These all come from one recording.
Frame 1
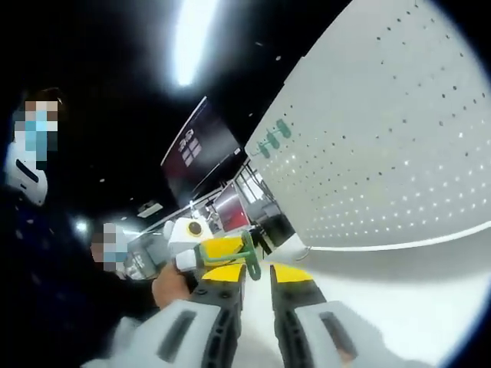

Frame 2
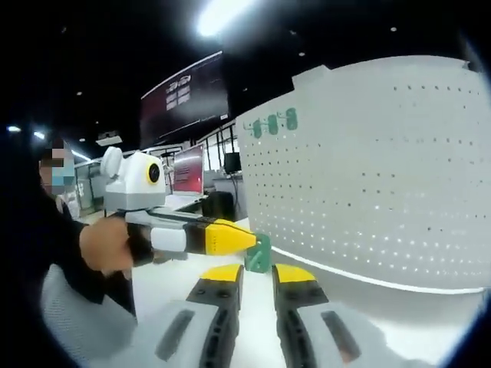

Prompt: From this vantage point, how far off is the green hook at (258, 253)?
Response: 14.6 cm

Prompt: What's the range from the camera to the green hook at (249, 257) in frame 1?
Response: 12.7 cm

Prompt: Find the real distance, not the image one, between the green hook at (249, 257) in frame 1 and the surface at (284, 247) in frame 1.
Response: 52.3 cm

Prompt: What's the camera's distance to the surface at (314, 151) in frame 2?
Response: 27.6 cm

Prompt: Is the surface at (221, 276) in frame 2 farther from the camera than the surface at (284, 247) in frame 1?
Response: No

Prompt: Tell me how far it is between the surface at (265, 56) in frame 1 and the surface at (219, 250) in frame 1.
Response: 272.9 cm

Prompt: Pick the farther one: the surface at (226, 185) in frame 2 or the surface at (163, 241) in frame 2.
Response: The surface at (226, 185) in frame 2

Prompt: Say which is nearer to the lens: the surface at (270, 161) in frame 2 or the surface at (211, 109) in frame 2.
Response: The surface at (270, 161) in frame 2

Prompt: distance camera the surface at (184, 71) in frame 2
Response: 57.9 cm

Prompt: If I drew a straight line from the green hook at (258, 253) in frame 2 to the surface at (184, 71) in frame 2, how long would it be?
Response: 84.0 cm

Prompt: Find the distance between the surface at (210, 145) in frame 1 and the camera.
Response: 71.4 cm

